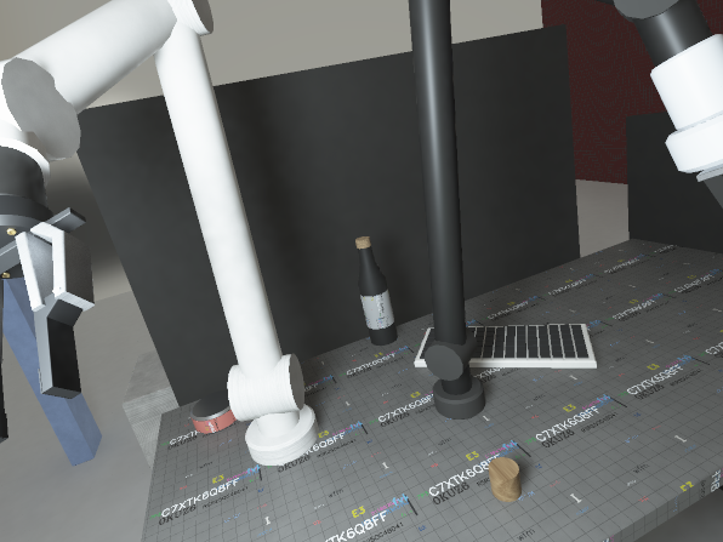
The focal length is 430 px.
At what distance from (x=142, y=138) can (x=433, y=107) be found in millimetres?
685

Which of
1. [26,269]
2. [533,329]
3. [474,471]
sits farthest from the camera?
[533,329]

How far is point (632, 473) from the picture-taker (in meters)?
0.500

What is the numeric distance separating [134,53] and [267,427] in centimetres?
51.8

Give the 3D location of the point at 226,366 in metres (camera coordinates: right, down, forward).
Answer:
(-0.340, 0.241, 1.078)

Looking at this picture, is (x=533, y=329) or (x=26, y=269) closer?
(x=26, y=269)

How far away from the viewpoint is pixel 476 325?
0.906 meters

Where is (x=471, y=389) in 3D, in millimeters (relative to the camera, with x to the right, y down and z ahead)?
(167, 180, 651)

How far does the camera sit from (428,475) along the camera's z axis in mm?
560

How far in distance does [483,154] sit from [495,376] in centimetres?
69.5

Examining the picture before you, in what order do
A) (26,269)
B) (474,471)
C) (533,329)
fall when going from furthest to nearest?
(533,329)
(474,471)
(26,269)

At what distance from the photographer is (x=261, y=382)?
0.616 m

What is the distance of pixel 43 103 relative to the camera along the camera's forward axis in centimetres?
37.0

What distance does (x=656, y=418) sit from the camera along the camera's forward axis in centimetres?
56.8

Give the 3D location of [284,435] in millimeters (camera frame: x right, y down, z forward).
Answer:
(-115, 247, 643)

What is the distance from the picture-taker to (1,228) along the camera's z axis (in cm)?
28.1

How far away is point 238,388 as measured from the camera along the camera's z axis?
617 millimetres

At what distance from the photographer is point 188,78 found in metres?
0.546

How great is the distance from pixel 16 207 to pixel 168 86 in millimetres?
326

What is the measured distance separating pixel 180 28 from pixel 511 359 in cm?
70.1

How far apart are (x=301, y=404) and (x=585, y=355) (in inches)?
18.24

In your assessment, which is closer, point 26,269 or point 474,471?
point 26,269
